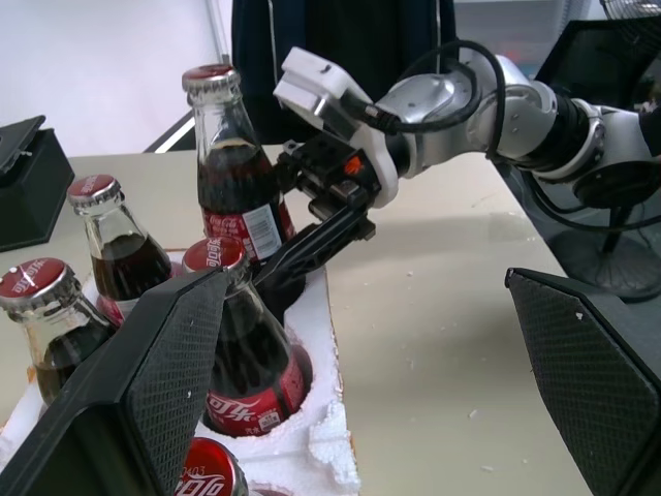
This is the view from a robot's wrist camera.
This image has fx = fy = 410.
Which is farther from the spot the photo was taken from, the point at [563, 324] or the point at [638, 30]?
the point at [638, 30]

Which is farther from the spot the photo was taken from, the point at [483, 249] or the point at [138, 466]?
the point at [483, 249]

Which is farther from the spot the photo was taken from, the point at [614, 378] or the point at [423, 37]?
the point at [423, 37]

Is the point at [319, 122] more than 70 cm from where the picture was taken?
no

